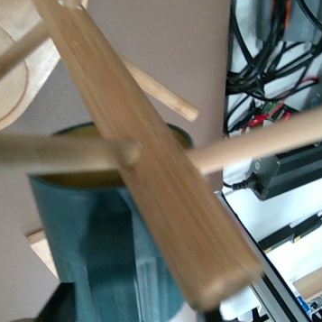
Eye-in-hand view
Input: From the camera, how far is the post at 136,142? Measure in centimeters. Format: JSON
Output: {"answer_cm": 12.0}
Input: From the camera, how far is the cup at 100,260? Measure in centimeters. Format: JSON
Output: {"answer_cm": 13.2}
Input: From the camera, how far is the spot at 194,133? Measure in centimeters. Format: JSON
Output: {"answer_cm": 51.8}
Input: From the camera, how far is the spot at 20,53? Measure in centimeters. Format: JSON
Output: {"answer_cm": 19.4}
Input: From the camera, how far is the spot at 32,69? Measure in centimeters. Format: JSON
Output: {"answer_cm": 32.7}
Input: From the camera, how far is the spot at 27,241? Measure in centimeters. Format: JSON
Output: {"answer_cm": 52.1}
